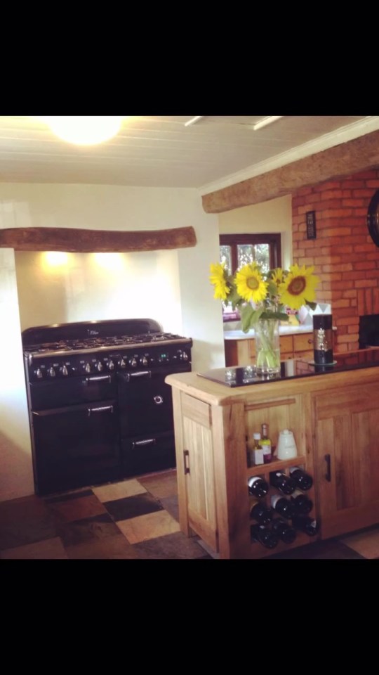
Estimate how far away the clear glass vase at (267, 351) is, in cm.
281.6
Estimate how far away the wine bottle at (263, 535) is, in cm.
251.8
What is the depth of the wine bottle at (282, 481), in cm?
257.6
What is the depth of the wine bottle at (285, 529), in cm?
255.9
